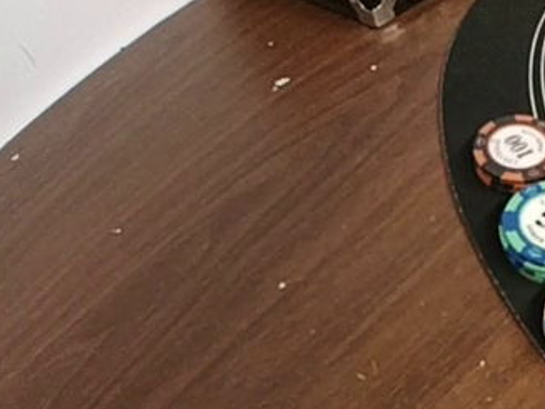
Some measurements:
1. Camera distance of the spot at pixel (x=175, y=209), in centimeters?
29.2 cm
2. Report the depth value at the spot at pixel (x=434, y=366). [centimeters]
19.0 cm
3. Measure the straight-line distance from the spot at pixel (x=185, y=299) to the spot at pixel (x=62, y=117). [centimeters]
22.9 cm
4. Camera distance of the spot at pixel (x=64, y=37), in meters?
0.440 m
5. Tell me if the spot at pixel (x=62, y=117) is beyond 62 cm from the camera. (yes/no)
no
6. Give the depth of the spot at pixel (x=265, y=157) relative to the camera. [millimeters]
293 mm
